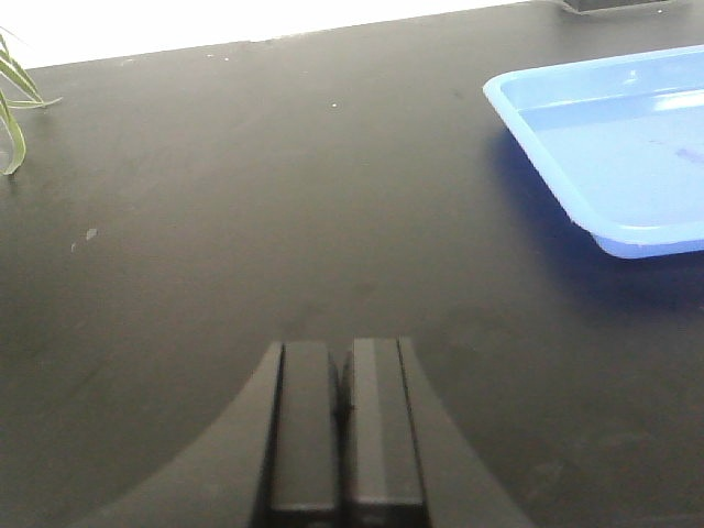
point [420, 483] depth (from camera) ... 0.073 metres
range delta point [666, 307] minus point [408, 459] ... 0.200 metres
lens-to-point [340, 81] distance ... 0.603 metres
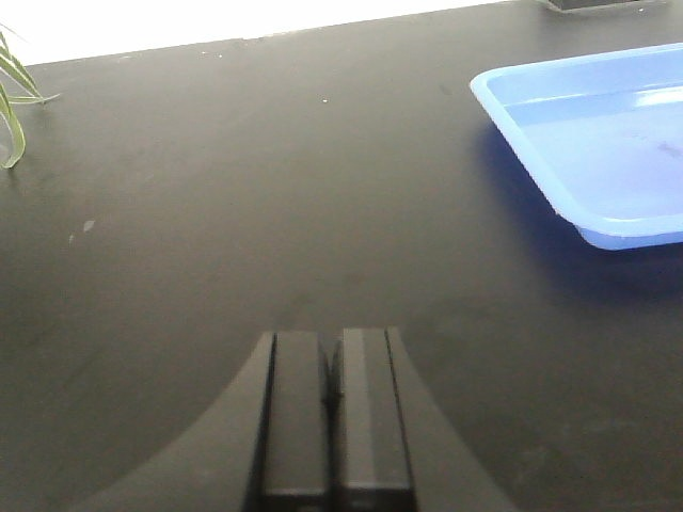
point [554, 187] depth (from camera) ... 0.320 metres
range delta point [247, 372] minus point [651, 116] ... -0.330 metres
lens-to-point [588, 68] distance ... 0.465 metres
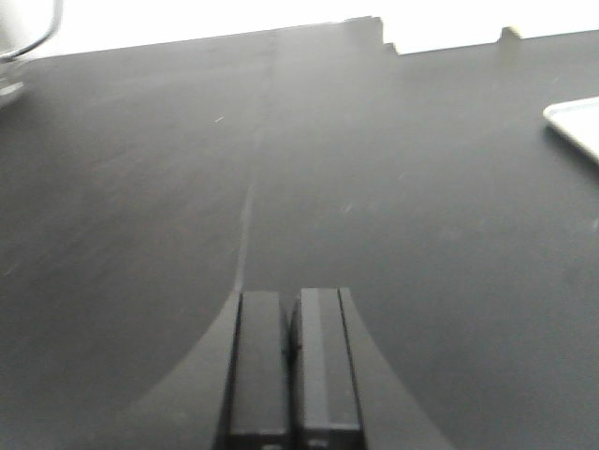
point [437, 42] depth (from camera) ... 0.598 metres
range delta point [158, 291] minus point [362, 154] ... -0.113 metres
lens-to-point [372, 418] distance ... 0.071 metres
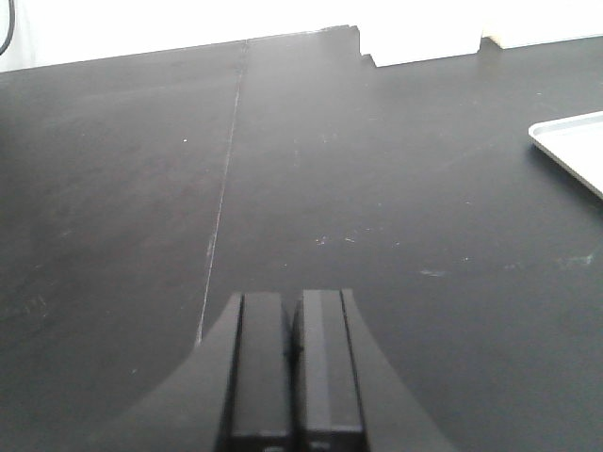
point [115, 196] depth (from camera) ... 0.413 metres
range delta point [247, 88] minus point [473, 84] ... 0.081 metres
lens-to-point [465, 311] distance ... 0.264 metres
